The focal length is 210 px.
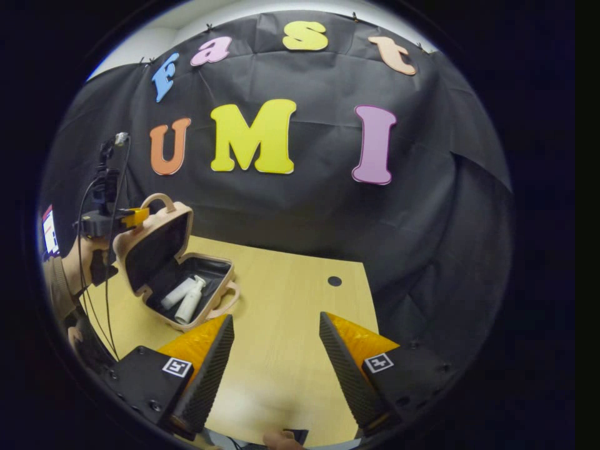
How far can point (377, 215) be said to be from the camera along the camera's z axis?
30.48 inches

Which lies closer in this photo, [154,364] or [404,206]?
[154,364]

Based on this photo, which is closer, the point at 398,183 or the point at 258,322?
the point at 258,322

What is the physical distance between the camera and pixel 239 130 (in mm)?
693

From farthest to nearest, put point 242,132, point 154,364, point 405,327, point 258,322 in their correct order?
point 405,327, point 242,132, point 258,322, point 154,364

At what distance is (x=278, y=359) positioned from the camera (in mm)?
411

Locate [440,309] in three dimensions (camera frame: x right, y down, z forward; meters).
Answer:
(0.721, 0.440, 0.757)

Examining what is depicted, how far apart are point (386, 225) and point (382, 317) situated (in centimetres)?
62.0

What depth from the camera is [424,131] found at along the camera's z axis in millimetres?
626

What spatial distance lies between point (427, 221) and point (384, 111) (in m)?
0.525

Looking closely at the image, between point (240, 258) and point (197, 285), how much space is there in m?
0.275

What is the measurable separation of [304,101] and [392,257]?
2.601 ft

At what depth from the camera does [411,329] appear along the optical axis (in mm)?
886

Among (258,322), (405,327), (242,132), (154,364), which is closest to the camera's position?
(154,364)

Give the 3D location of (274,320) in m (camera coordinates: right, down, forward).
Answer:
(-0.069, 0.317, 0.537)

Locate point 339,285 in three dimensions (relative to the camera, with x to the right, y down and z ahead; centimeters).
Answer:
(15.1, 24.8, 71.4)

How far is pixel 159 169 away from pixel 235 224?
531 millimetres

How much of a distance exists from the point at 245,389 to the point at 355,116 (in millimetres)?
975

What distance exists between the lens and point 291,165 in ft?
2.393

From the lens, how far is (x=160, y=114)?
69.9cm

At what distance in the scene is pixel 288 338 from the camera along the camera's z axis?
0.480 meters

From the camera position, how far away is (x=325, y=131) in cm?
66.0

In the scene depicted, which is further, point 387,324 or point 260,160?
point 387,324
